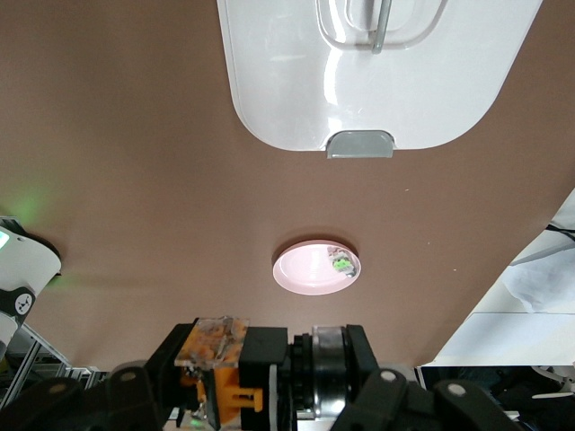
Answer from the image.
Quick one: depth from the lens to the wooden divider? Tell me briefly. I don't see a wooden divider.
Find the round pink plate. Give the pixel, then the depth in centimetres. x=305, y=273, 75.0 cm
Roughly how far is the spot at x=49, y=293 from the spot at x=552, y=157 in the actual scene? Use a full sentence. Measured in 3D, the distance from the spot at x=49, y=293 to the spot at x=552, y=157 is 104.8 cm.
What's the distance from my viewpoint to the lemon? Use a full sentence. I'd need a view that shows the lemon, and this one doesn't.
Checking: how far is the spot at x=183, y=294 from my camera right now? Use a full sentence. From where the picture was taken, the spot at x=183, y=294 is about 82.1 cm away.
